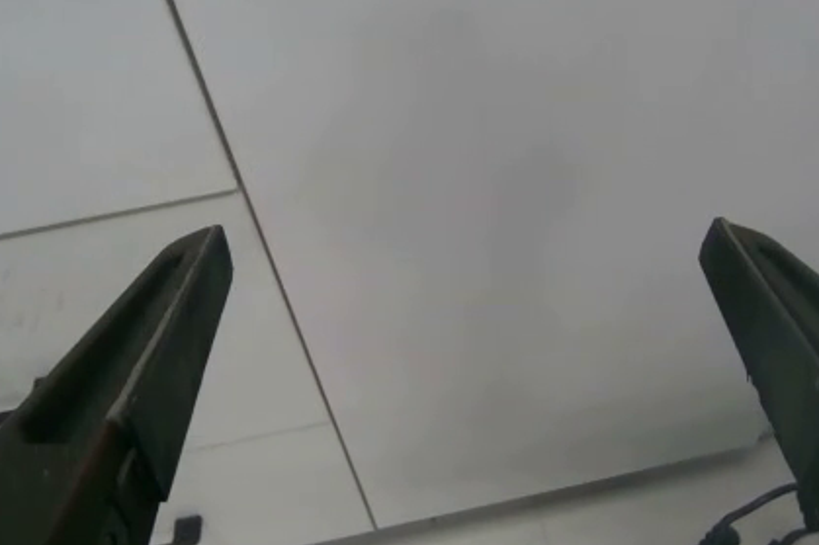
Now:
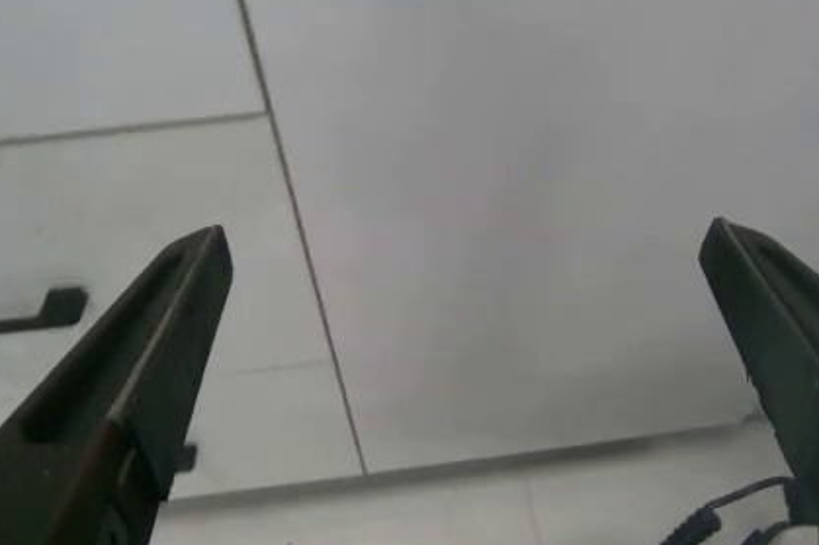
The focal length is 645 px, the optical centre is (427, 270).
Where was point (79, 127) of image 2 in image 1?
[50, 221]
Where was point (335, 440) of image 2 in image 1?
[341, 498]
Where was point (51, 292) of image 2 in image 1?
[38, 381]
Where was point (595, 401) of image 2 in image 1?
[603, 436]
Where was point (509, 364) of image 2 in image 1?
[510, 408]
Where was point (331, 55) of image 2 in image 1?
[296, 129]
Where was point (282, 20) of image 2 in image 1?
[243, 100]
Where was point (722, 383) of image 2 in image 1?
[730, 406]
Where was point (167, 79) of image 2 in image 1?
[133, 166]
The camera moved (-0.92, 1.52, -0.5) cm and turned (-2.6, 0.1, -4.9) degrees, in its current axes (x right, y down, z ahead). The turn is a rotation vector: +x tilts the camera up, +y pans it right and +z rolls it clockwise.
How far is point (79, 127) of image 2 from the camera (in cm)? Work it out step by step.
Same point in image 1: (50, 221)
Lens distortion: small
With the camera's turn undone = (50, 221) rotated by (2.6, -0.1, 4.9) degrees = (53, 159)
Shift in y = 159 − 127 = 32 px
Pixels from centre = 159 − 270 = -111 px
Depth = (focal length × move down − pixels from centre × move ahead) / shift = (645 × 1.52 − (-111) × (-0.5)) / 32 = (980.4 − 55.5) / 32 = 924.9 / 32 = 28.9 cm
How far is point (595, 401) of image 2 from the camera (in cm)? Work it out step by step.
Same point in image 1: (603, 436)
Lens distortion: small
With the camera's turn undone = (603, 436) rotated by (2.6, -0.1, 4.9) degrees = (586, 419)
Shift in y = 419 − 401 = 18 px
Pixels from centre = 419 − 270 = 149 px
Depth = (focal length × move down − pixels from centre × move ahead) / shift = (645 × 1.52 − 149 × (-0.5)) / 18 = (980.4 − (-74.5)) / 18 = 1054.9 / 18 = 58.6 cm
